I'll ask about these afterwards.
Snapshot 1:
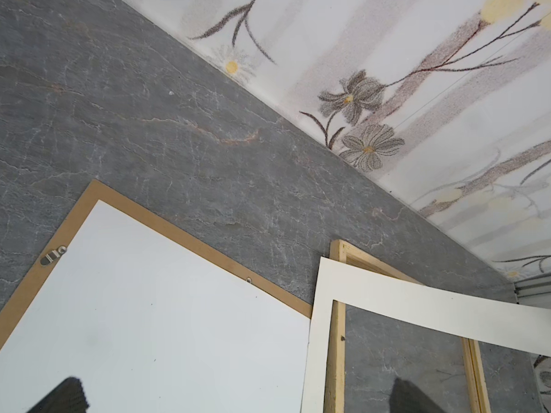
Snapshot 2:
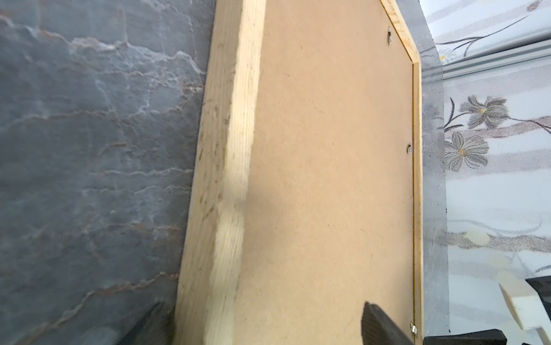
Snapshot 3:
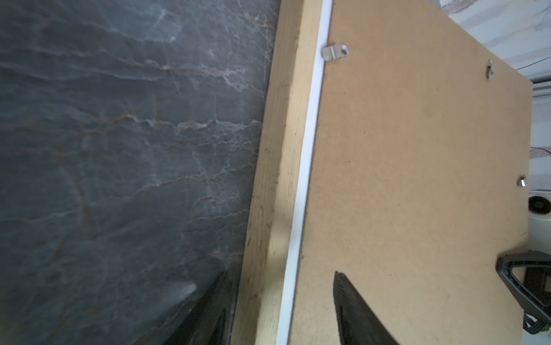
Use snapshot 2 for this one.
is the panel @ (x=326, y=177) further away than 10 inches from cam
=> no
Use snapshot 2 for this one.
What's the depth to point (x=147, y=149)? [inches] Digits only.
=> 3.7
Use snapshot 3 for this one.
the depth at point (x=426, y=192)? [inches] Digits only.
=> 6.6
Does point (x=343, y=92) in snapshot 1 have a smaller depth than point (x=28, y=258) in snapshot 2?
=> no
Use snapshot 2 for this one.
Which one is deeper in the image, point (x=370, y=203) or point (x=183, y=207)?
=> point (x=370, y=203)
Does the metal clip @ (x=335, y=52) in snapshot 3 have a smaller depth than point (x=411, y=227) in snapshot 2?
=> yes
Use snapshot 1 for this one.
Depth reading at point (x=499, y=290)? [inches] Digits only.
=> 29.7
